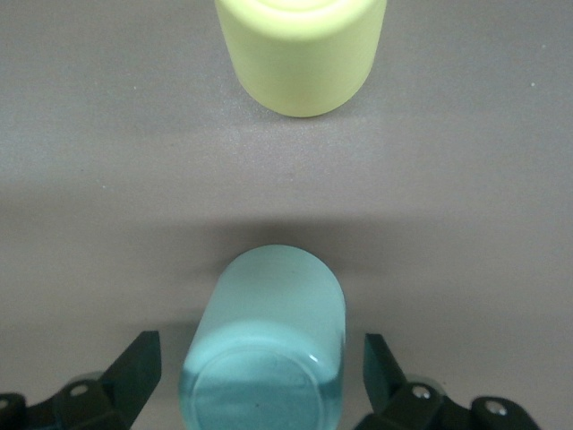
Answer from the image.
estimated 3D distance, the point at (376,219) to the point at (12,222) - 20.8cm
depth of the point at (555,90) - 17.6cm
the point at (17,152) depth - 19.4cm
